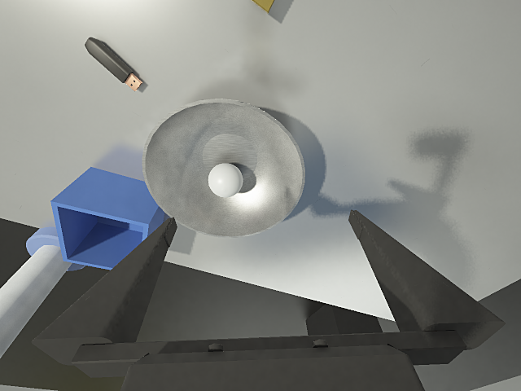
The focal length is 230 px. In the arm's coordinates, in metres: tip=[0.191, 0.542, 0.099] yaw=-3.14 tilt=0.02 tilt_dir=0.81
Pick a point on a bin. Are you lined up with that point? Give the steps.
Bin: pixel (101, 232)
Going straight down, the gripper lands at: (260, 130)
Error right in the picture ≈ -0.244 m
Error up in the picture ≈ -0.146 m
Picture right, in the arm's axes = (cos(yaw), sin(yaw)) = (cos(-3.14), sin(-3.14)) = (-1.000, -0.002)
Picture up, in the arm's axes = (-sin(yaw), cos(yaw)) = (0.002, -1.000)
Move = error right × picture right + error up × picture up = -0.244 × (-1.000, -0.002) + (-0.146) × (0.002, -1.000) = (0.244, 0.146) m
Target = tip + move = (0.191, 0.542) + (0.244, 0.146) = (0.435, 0.688) m
Length of the move = √(0.244² + 0.146²) = 0.284 m
Lined up (within 0.02 m)? 0.284 ≥ 0.02, so no
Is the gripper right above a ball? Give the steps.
Ball: pixel (225, 180)
Going straight down, the gripper lands at: (260, 130)
Error right in the picture ≈ -0.041 m
Error up in the picture ≈ -0.046 m
Picture right, in the arm's axes = (cos(yaw), sin(yaw)) = (cos(-3.14), sin(-3.14)) = (-1.000, -0.002)
Picture up, in the arm's axes = (-sin(yaw), cos(yaw)) = (0.002, -1.000)
Move = error right × picture right + error up × picture up = -0.041 × (-1.000, -0.002) + (-0.046) × (0.002, -1.000) = (0.041, 0.046) m
Target = tip + move = (0.191, 0.542) + (0.041, 0.046) = (0.232, 0.588) m
Length of the move = √(0.041² + 0.046²) = 0.062 m
Lined up (within 0.02 m)? 0.062 ≥ 0.02, so no
